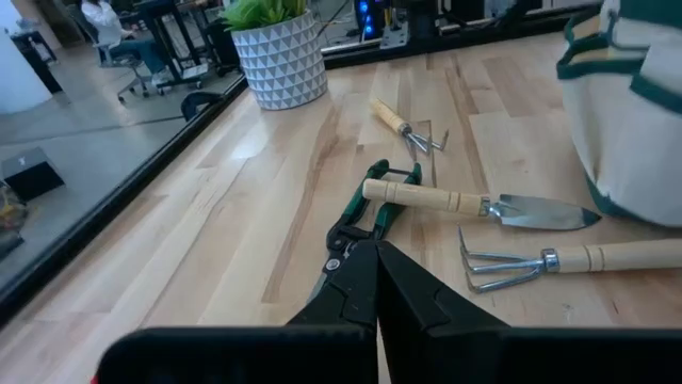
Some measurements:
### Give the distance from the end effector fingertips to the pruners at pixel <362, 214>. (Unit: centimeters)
roughly 19.8 cm

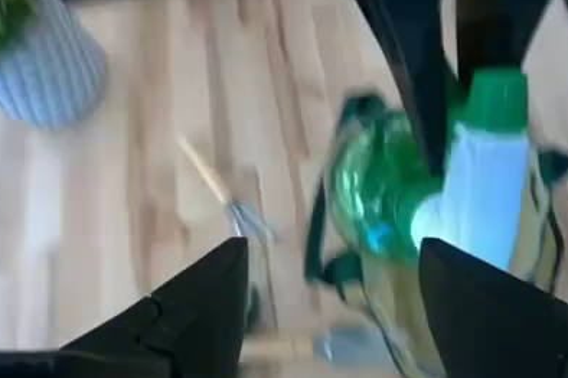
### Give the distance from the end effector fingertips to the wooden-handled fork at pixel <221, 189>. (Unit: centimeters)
roughly 37.9 cm

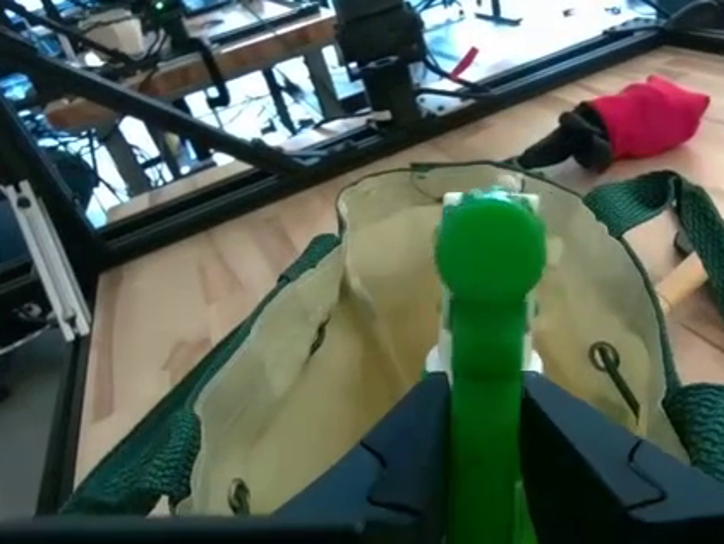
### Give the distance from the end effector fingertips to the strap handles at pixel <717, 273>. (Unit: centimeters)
roughly 11.4 cm

